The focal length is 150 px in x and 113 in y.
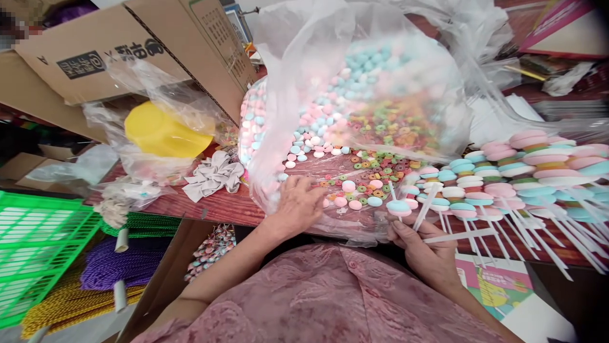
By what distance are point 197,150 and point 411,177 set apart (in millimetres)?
515

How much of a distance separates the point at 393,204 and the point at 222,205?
0.365m

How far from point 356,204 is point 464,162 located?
201 mm

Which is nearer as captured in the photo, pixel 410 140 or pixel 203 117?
pixel 410 140

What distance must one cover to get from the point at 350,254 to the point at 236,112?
476 mm

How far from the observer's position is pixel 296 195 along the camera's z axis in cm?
24.3

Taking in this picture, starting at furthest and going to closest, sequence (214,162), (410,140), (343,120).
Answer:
(214,162), (343,120), (410,140)

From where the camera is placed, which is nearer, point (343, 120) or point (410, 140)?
point (410, 140)

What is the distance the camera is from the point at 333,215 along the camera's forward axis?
31.1cm

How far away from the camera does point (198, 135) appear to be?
0.372 metres

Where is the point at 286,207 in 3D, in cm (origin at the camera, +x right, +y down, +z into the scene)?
(-3.1, 7.7, 24.2)

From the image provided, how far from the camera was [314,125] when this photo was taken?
0.364 metres

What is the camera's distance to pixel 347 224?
0.927 ft

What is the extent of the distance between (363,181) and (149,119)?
51.8 cm

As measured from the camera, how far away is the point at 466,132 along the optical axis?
27.7cm

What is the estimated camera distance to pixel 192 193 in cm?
38.3

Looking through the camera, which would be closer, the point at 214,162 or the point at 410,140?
the point at 410,140

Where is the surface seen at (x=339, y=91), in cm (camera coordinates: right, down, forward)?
(8.8, -26.4, 39.1)

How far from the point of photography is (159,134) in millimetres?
332

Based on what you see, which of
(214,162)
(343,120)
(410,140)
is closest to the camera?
(410,140)

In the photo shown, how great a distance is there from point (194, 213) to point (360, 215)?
397 millimetres

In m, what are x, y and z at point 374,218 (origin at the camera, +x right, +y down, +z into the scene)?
(0.138, 0.125, 0.305)

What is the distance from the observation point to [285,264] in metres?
0.240
